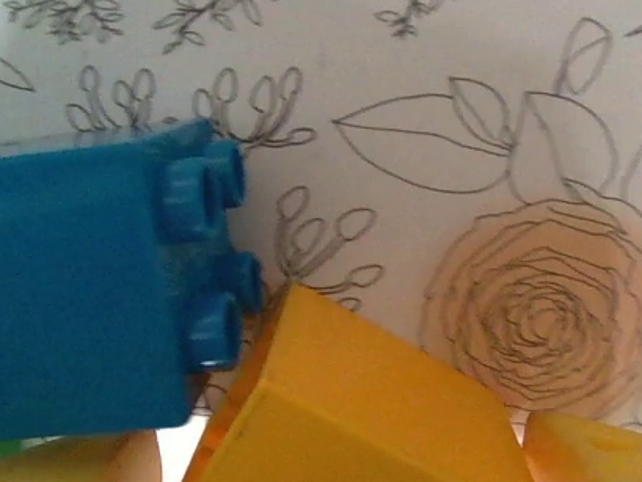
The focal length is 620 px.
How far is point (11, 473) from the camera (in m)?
0.073
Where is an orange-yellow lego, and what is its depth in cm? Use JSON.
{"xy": [353, 449], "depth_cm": 6.8}
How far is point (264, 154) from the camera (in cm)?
9.1
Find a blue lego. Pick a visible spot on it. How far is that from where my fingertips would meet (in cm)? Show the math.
Where the fingertips would meet: pixel (342, 446), depth ≈ 9.3 cm
Blue lego: pixel (8, 300), depth ≈ 6.4 cm
Ahead = object depth - fingertip depth = 6.4 - 9.3 = -2.9 cm
Right of the fingertips ≈ -3.5 cm
Down from the fingertips ≈ -2.6 cm
Distance = √(ahead² + right² + down²) = √((-2.9)² + (-3.5)² + (-2.6)²) = 5.2 cm
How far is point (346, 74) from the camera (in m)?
0.088
